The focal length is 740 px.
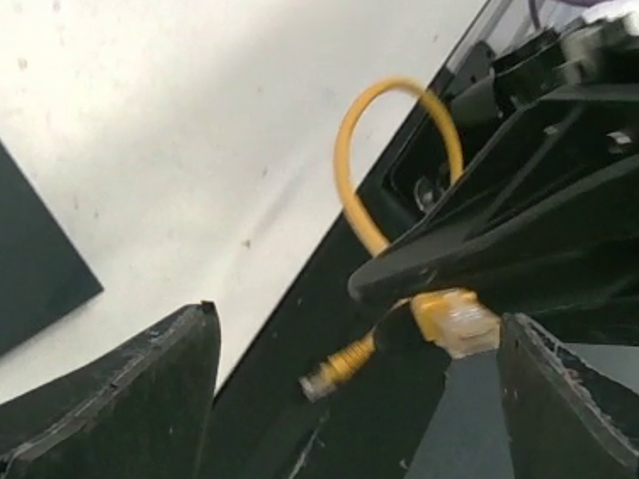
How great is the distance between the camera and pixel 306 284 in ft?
1.532

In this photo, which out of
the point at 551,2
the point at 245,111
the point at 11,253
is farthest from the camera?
the point at 551,2

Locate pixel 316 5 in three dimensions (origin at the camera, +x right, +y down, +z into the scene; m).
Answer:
(-0.001, -0.170, 0.536)

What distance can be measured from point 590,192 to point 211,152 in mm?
323

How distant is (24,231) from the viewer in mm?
355

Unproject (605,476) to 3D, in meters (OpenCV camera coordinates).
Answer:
(0.030, 0.025, 0.075)

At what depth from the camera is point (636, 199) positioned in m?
0.152

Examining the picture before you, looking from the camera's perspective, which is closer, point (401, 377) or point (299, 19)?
point (401, 377)

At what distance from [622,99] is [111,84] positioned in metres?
0.323

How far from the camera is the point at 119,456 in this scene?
10.0cm

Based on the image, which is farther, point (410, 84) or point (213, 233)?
point (410, 84)

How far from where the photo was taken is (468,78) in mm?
605

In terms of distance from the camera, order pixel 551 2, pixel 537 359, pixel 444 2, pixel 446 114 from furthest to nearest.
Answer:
1. pixel 551 2
2. pixel 444 2
3. pixel 446 114
4. pixel 537 359

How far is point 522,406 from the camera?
4.70 inches

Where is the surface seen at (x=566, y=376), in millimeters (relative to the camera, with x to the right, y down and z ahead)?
(35, 19, 102)

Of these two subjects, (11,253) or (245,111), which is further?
(245,111)

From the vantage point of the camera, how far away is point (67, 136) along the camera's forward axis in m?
0.405

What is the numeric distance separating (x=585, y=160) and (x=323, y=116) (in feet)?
1.108

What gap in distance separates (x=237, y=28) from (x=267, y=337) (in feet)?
0.671

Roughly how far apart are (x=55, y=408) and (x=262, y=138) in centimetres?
39.3

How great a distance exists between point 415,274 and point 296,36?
365mm

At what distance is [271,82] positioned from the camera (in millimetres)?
494

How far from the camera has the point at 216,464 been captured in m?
0.401
